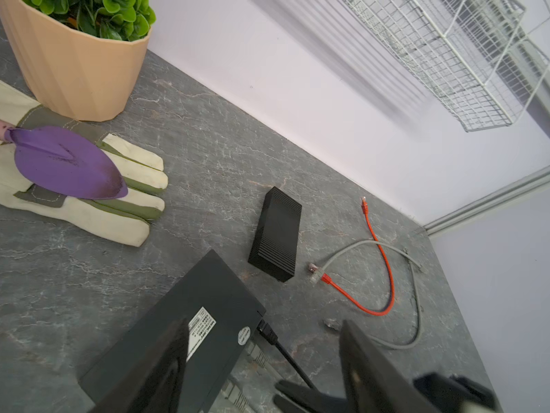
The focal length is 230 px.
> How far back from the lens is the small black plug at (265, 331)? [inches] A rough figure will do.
11 in
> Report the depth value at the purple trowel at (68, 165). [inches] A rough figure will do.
9 in
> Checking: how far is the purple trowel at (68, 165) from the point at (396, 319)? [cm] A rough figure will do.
59 cm
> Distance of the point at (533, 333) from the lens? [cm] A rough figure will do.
63 cm
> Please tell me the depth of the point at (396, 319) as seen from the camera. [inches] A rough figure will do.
19 in
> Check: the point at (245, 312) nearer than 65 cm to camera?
yes
